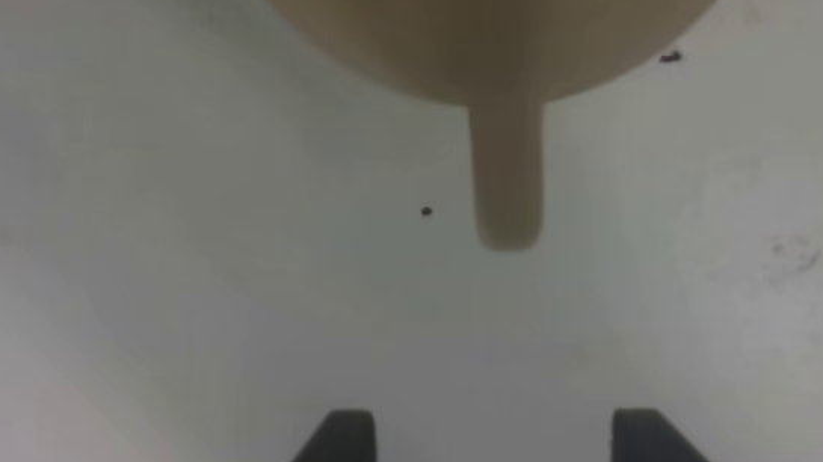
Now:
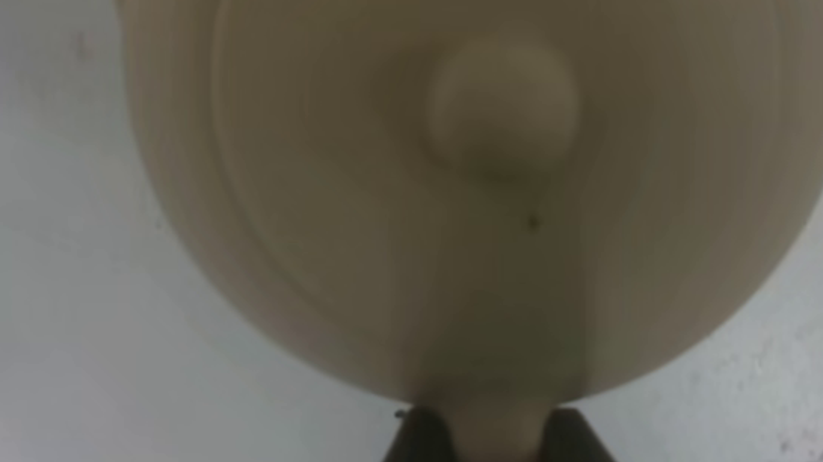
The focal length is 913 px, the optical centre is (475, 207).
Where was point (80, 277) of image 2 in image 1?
[133, 66]
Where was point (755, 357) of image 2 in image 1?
[752, 158]
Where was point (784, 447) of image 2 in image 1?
[775, 249]
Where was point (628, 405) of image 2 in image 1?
[633, 204]
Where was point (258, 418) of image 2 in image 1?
[293, 211]
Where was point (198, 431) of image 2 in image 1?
[238, 222]
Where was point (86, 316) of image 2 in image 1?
[138, 106]
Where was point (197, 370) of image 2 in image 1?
[238, 162]
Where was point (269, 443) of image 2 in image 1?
[302, 235]
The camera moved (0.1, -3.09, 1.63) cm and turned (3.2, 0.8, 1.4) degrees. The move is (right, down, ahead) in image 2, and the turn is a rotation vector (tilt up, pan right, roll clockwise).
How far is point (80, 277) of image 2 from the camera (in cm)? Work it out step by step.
Same point in image 1: (133, 66)
Lens distortion: small
Without the rotation = (133, 66) rotated by (-3.2, -0.8, -1.4) degrees = (118, 126)
Parallax in y = 126 − 277 = -151 px
Pixels from centre = 126 − 207 = -81 px
Depth = (focal length × move down − pixels from centre × move ahead) / parallax = (913 × (-3.09) − (-81) × 1.63) / (-151) = (-2821.17 − (-132.03)) / (-151) = -2689.14 / (-151) = 17.8 cm
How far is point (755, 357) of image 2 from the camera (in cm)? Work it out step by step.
Same point in image 1: (752, 158)
Lens distortion: small
Without the rotation = (752, 158) rotated by (-3.2, -0.8, -1.4) degrees = (737, 203)
Parallax in y = 203 − 357 = -154 px
Pixels from centre = 203 − 207 = -4 px
Depth = (focal length × move down − pixels from centre × move ahead) / parallax = (913 × (-3.09) − (-4) × 1.63) / (-154) = (-2821.17 − (-6.52)) / (-154) = -2814.65 / (-154) = 18.3 cm
